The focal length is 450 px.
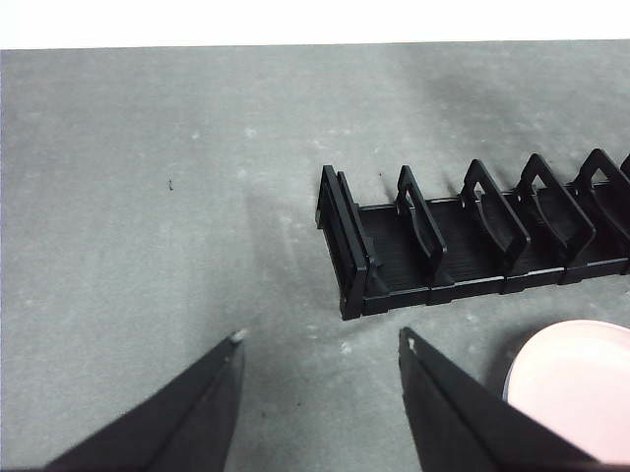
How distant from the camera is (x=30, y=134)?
1.685 ft

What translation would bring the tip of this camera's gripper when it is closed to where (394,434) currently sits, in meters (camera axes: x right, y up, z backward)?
(0.054, -0.122, -0.221)

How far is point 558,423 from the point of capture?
0.359 meters

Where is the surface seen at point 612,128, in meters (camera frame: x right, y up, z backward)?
(0.409, 0.153, -0.633)

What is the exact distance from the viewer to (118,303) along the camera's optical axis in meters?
0.390

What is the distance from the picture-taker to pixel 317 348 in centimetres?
38.1

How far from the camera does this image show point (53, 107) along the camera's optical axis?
21.53 inches

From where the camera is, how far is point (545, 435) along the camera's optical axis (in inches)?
2.89

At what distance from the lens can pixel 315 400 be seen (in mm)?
354

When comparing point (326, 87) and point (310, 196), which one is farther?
point (326, 87)

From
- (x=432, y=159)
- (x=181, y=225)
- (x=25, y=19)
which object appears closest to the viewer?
(x=181, y=225)

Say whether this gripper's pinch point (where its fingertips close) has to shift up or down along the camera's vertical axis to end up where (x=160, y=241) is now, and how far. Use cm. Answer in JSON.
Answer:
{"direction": "up", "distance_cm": 2.5}

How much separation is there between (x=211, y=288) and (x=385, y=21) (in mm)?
527

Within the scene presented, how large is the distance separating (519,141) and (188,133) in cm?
42.5

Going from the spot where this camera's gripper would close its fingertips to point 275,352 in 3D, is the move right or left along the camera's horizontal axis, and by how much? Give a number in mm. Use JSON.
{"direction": "left", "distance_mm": 41}

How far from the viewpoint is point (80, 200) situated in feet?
1.505

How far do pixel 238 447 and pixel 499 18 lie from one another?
29.48 inches

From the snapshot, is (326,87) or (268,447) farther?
(326,87)

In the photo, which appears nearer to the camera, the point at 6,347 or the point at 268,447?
the point at 268,447

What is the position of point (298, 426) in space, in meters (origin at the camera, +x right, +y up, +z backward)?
(-0.018, -0.144, -0.341)

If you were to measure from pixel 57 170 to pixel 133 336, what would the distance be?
22.8 cm

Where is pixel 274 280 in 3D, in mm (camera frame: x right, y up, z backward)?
(-46, -42, -421)

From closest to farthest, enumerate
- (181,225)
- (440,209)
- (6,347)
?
(6,347)
(181,225)
(440,209)

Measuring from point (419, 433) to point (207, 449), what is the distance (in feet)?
0.156

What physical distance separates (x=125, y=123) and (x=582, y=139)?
0.593 metres

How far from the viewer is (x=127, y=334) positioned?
1.225ft

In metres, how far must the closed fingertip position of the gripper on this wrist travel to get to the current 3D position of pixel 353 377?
0.262
